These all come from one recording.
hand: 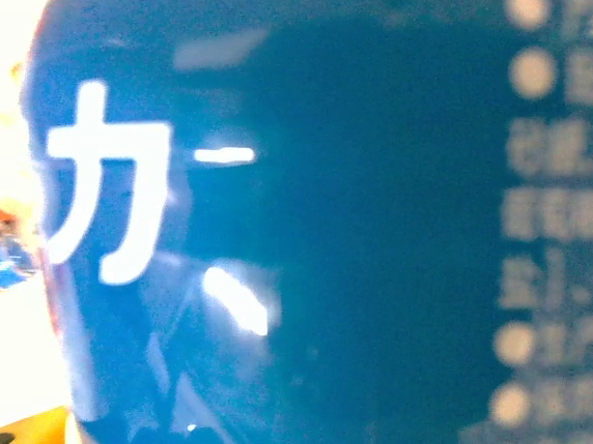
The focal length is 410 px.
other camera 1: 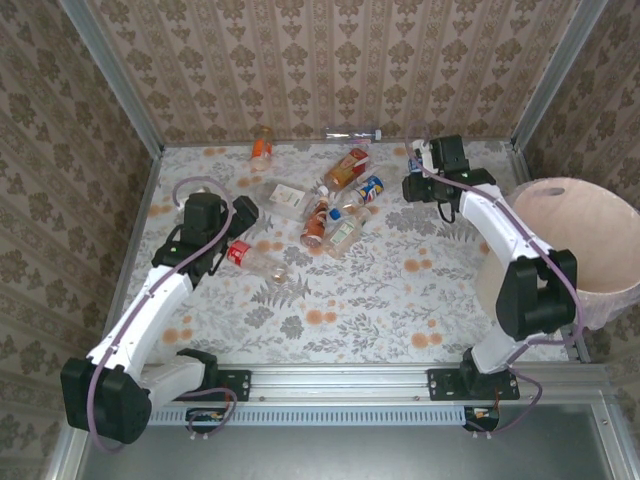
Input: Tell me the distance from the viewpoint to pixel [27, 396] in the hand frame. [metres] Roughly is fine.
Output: 0.26
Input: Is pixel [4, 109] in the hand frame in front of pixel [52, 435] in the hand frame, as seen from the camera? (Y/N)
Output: N
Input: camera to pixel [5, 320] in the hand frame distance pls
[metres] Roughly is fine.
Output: 0.28
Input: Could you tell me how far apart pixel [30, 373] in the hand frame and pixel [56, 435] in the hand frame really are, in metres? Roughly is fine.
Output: 0.26
